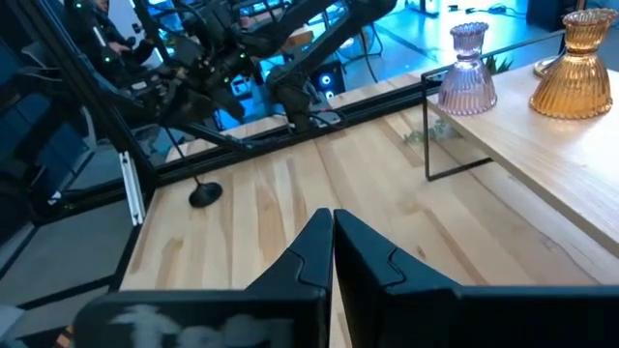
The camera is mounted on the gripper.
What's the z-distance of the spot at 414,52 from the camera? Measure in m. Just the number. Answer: 3.314
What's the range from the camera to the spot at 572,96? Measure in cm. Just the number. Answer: 31.4
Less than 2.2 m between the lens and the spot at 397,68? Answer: no
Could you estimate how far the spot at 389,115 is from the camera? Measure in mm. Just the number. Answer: 714
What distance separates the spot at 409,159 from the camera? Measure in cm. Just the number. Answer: 56.8
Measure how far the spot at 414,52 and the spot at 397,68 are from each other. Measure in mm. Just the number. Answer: 387
